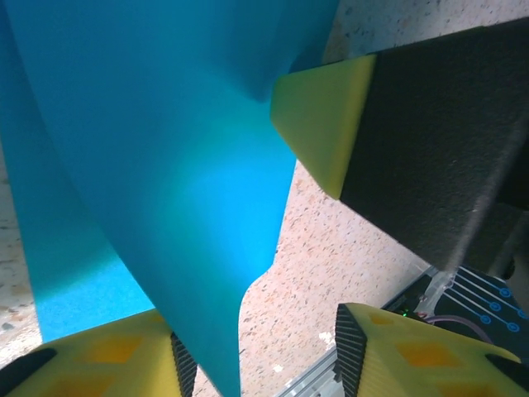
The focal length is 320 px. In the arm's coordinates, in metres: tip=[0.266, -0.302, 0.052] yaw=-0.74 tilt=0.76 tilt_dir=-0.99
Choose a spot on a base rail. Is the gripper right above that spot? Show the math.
Base rail: at (310, 376)
Spot straight below the gripper: (194, 243)
Offset right in the image ≈ 0.090 m
Offset up in the image ≈ -0.241 m
Image right, in the arm's axes = (cos(yaw), sin(yaw)) = (cos(-0.74), sin(-0.74)) = (0.738, -0.674)
Image up, in the arm's axes = (-sin(yaw), cos(yaw)) = (0.674, 0.738)
Move = offset right × image right + offset up × image up = 0.090 × (0.738, -0.674) + (-0.241) × (0.674, 0.738) = (-0.096, -0.239) m
Target = tip + move = (0.266, -0.302) + (-0.096, -0.239) = (0.170, -0.541) m
Distance to move = √((-0.096)² + (-0.239)²) = 0.258 m
Lined up (within 0.02 m)? 0.258 ≥ 0.02, so no
